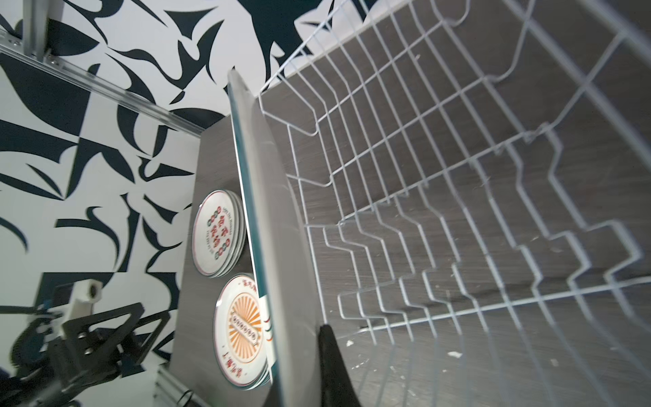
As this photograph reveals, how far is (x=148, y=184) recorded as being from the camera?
0.730 m

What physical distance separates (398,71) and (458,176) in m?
0.194

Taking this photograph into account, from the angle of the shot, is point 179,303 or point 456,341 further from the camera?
point 179,303

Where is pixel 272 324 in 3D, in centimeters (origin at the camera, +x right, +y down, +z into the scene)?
(-1.1, 3.0, 6.3)

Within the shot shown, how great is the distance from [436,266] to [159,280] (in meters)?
0.791

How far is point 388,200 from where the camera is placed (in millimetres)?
338

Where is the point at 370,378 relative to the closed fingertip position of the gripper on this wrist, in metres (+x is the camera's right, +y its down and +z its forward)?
(0.079, 0.174, 0.222)

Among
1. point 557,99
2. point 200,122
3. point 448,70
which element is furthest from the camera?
point 200,122

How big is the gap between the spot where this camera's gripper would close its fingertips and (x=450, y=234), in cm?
25.2

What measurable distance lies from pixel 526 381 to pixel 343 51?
52.3 centimetres

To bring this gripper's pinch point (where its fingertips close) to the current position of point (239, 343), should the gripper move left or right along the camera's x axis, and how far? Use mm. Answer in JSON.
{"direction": "left", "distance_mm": 144}

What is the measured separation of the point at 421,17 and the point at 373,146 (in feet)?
0.686

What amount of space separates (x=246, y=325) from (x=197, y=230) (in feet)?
0.978

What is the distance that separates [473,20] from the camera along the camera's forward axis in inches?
12.35

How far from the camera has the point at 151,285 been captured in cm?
70.6

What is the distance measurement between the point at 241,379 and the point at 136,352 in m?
0.176

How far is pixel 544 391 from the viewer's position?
215 mm

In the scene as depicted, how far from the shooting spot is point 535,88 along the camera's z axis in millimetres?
259

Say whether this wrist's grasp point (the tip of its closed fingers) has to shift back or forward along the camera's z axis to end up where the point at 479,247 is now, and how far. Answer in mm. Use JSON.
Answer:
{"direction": "forward", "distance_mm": 170}

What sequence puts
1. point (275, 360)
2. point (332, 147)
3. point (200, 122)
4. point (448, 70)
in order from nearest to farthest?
point (275, 360) < point (448, 70) < point (332, 147) < point (200, 122)

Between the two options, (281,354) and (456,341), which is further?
(456,341)

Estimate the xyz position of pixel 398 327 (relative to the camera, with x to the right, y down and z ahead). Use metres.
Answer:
(0.114, 0.153, 0.306)

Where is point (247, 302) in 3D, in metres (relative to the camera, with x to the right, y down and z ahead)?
(-0.130, 0.179, 0.450)

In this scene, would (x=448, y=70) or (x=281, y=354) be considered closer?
(x=281, y=354)

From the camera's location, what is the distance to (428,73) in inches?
13.42

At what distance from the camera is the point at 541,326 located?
0.224 m

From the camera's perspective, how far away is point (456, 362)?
10.22 inches
